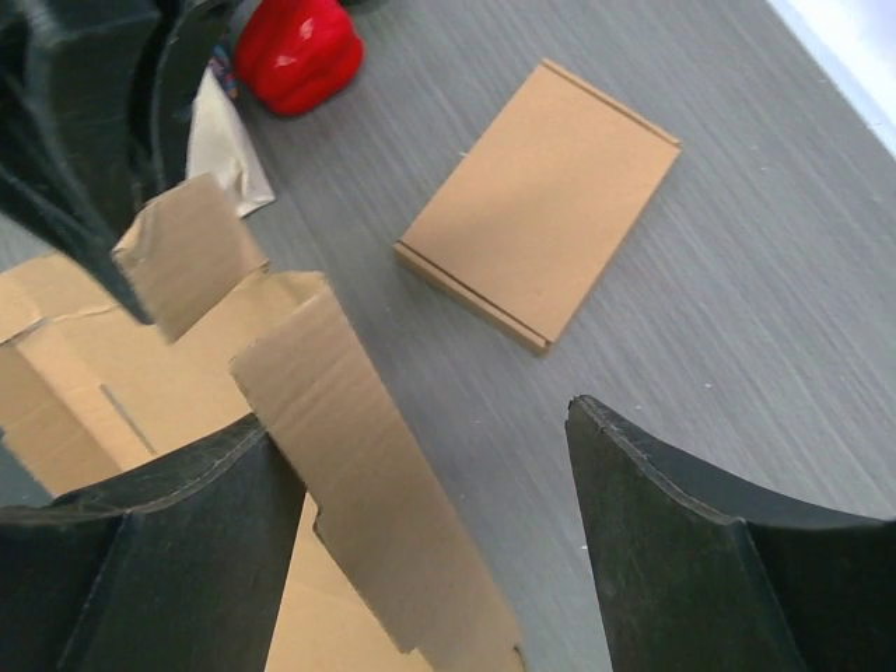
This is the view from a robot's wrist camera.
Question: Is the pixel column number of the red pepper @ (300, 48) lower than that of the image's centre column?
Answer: yes

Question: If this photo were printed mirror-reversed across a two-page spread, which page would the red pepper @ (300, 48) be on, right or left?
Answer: right

